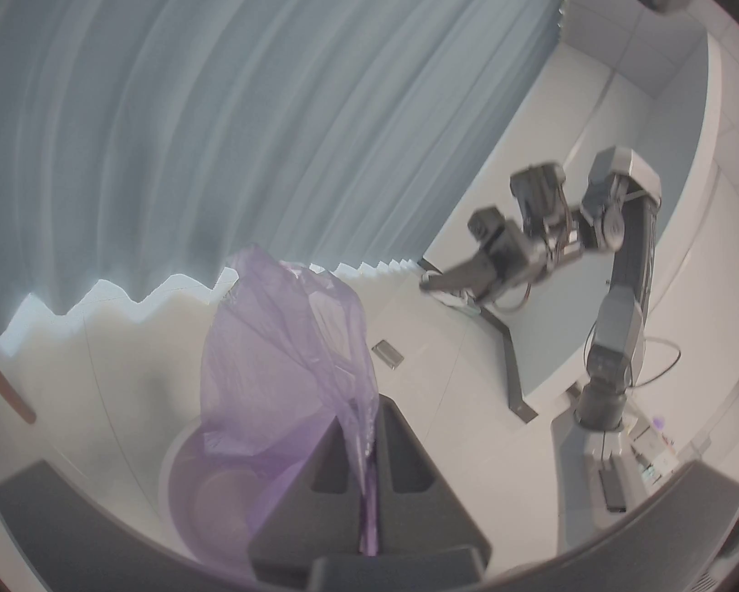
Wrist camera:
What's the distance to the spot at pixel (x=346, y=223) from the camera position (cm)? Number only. 100
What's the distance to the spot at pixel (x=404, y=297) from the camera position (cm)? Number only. 144
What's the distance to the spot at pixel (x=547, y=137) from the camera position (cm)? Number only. 137
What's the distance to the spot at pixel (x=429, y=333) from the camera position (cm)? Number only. 124
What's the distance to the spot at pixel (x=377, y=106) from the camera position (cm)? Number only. 64
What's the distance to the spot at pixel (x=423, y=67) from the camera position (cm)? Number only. 59
